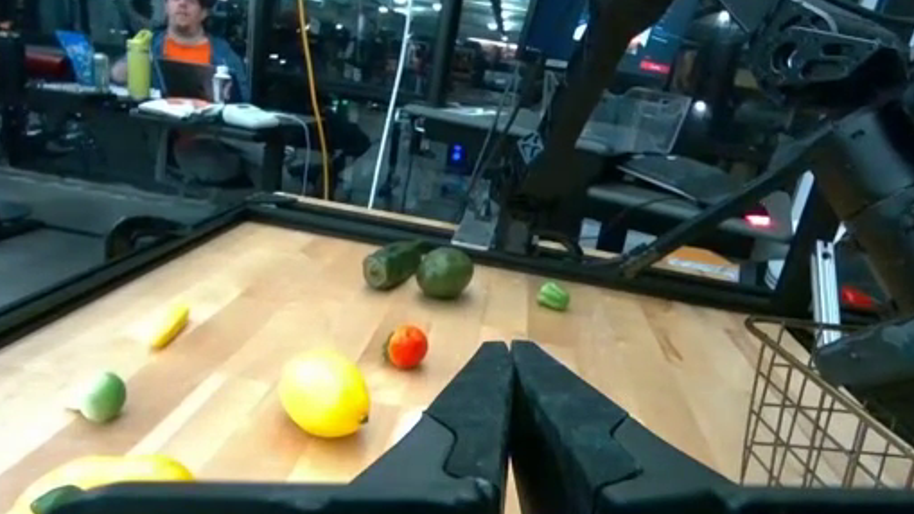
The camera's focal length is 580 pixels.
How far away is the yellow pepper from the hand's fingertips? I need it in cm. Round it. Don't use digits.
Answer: Twenty centimetres.
